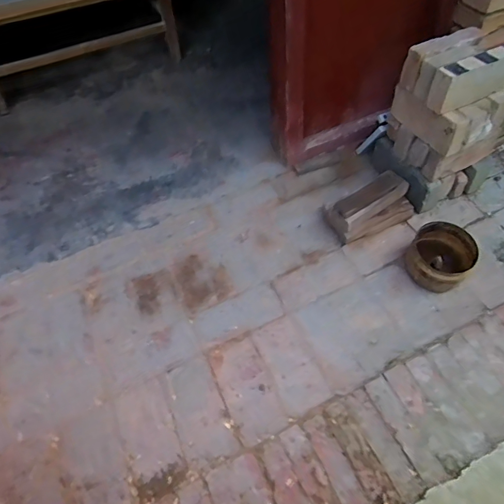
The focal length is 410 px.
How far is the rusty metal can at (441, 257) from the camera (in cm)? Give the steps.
Edge pixels: (462, 227), (421, 288)
Real size ~ 19.8 cm
Size in the image = sqrt((462 - 421)**2 + (288 - 227)**2) = 73 px
Distance from the camera = focal length * real size / size in the image = 410 * 19.8 / 73 = 111.2 cm
